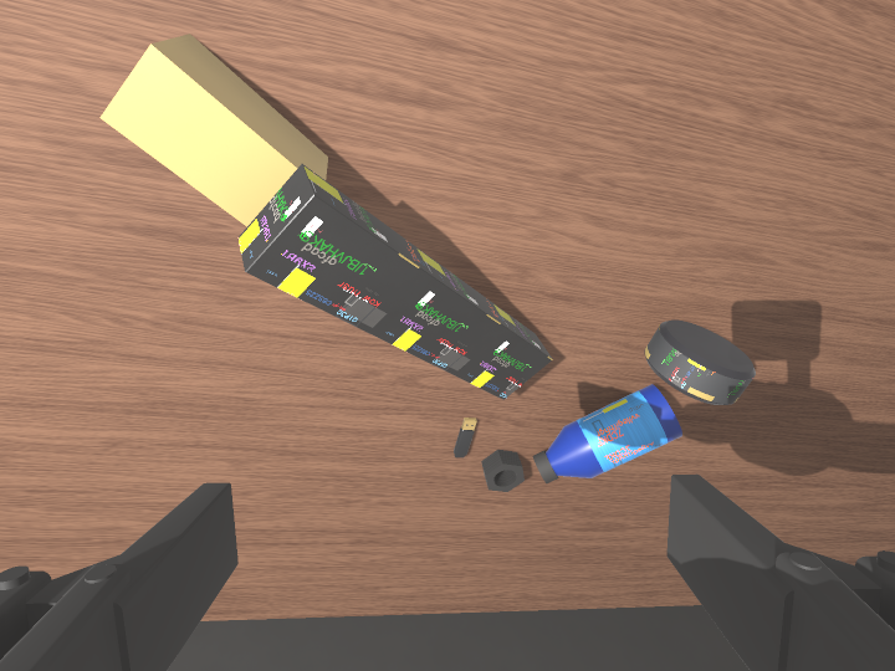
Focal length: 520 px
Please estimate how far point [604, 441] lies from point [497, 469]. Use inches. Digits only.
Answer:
4
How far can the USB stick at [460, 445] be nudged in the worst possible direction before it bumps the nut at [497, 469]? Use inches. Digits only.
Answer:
1
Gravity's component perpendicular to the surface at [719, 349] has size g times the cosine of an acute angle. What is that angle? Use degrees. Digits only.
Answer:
90
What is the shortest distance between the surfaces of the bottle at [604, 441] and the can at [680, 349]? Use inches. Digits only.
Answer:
1
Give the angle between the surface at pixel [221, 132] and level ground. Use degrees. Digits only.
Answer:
0
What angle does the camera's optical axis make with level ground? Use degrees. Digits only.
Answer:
56
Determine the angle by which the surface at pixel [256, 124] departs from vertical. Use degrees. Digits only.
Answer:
1
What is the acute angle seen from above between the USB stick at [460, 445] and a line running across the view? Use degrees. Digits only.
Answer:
78
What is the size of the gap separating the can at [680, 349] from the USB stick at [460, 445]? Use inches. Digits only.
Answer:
6
